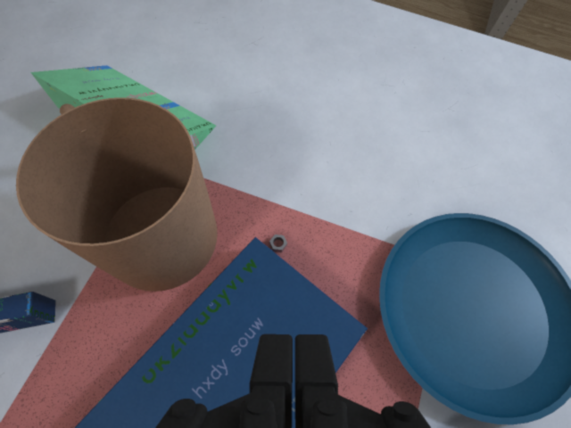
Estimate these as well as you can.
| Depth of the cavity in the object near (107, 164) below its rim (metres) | 0.11 |
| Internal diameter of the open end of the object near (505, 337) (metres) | 0.15 |
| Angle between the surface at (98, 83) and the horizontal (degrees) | 34 |
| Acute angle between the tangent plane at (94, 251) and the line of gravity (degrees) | 0 |
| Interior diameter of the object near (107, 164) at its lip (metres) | 0.10 |
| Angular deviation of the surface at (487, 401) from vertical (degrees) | 60 |
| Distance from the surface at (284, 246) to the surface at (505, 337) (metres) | 0.18 |
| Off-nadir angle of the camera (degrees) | 25 |
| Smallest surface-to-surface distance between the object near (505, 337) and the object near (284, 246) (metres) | 0.08 |
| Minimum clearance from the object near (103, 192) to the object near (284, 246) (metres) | 0.04 |
